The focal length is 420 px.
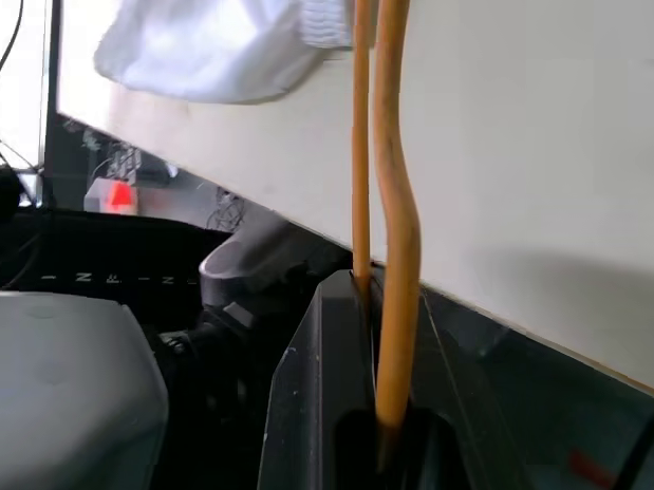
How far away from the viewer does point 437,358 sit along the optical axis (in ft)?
0.21

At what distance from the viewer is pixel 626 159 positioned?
111 millimetres

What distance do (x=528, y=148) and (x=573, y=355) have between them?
6.2 centimetres

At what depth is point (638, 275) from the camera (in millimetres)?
109

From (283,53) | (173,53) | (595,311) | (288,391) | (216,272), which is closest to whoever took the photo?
(288,391)

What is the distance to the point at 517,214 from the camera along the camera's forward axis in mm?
130

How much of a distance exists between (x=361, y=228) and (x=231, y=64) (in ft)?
0.58

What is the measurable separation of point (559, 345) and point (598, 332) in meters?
0.01

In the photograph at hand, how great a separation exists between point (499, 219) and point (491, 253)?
11 millimetres

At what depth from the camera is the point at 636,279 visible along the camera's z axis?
109mm

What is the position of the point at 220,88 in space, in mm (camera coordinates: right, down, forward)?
(-62, -92, 241)

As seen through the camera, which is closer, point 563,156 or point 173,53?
point 563,156

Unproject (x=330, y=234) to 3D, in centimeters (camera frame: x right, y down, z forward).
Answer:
(0.1, -0.5, 19.1)

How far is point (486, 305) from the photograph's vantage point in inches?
5.40

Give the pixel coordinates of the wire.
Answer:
[391,257]

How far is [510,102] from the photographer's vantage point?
0.13 m

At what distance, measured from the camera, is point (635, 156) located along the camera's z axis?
0.11m

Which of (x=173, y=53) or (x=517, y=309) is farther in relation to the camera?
(x=173, y=53)
